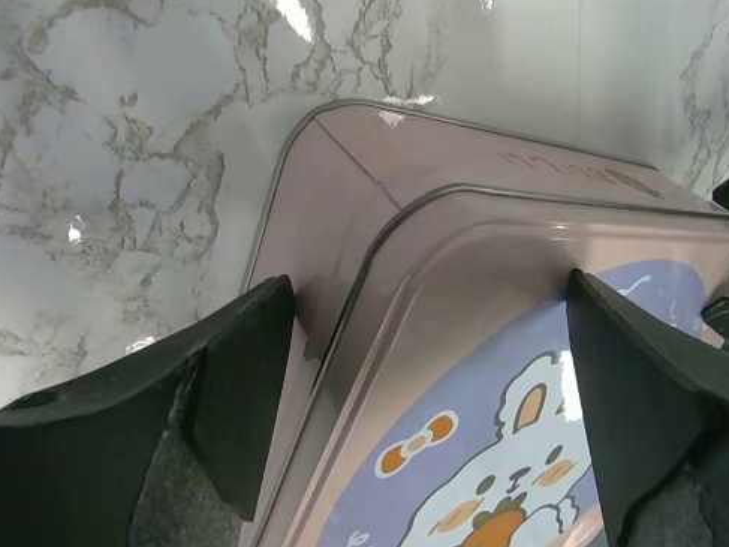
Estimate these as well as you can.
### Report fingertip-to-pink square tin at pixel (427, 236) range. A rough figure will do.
about 0.03 m

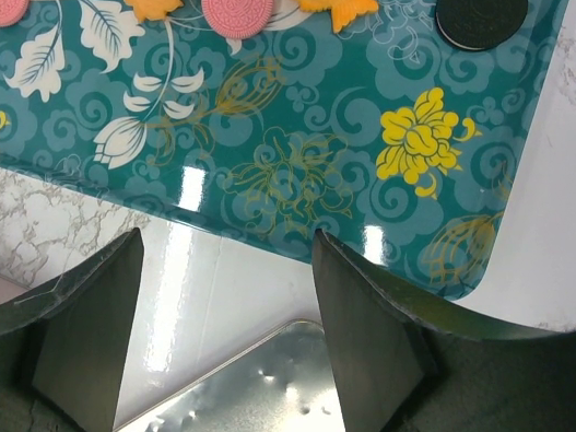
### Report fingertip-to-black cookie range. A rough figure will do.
about 0.20 m

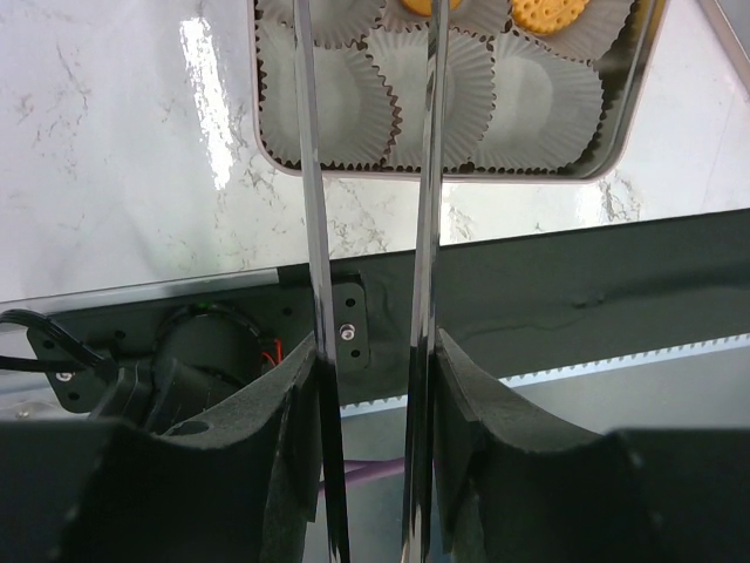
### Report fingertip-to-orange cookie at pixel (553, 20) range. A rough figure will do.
about 0.20 m

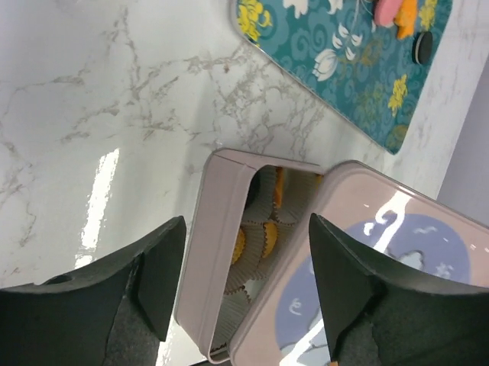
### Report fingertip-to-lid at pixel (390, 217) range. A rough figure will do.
about 0.11 m

